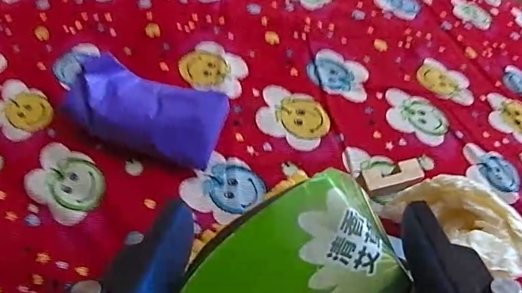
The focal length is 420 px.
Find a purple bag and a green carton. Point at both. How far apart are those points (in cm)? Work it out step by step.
Purple bag: at (171, 123), depth ≈ 17.6 cm
Green carton: at (304, 284), depth ≈ 8.8 cm
Offset across the image ≈ 6.5 cm
Depth offset = 17.6 - 8.8 = 8.8 cm
Straight-line distance = √(offset across the image² + depth offset²) = √(6.5² + 8.8²) = 10.9 cm
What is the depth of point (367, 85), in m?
0.248
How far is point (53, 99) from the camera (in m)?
0.194
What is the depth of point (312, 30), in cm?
27.2
